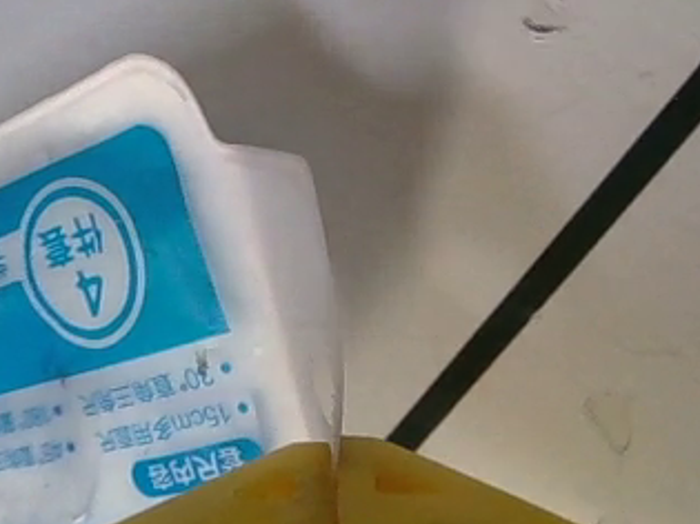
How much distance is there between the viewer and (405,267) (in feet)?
0.36

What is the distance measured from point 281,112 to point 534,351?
0.04 metres

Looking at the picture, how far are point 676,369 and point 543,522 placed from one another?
3.5cm

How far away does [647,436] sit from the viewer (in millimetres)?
104

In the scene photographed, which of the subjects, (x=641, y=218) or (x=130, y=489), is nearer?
(x=641, y=218)

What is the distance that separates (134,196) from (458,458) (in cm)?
5.2

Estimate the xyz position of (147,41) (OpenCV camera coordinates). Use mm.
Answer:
(-28, -30, 117)

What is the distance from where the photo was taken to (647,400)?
103 mm

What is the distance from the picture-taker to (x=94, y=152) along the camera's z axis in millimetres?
112

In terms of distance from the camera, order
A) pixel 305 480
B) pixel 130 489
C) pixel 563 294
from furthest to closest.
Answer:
pixel 130 489 → pixel 563 294 → pixel 305 480

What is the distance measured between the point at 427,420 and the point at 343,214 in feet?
0.09

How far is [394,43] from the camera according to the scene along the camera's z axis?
0.339 feet

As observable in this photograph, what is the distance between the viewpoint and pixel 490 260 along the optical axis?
105 millimetres

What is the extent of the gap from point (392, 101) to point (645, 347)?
40 millimetres

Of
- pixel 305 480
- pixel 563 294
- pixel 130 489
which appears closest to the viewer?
pixel 305 480

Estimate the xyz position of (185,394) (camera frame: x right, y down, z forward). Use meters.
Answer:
(-0.021, 0.017, 0.114)

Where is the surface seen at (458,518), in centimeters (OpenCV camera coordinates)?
(0.9, 2.1, 7.5)

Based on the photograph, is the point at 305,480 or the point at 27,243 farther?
the point at 27,243

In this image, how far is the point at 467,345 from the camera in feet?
0.36

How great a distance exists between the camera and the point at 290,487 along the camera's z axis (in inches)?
3.18

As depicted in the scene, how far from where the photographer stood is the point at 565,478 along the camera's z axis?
109mm

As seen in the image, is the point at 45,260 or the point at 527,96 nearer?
the point at 527,96

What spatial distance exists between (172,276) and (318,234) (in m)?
0.02
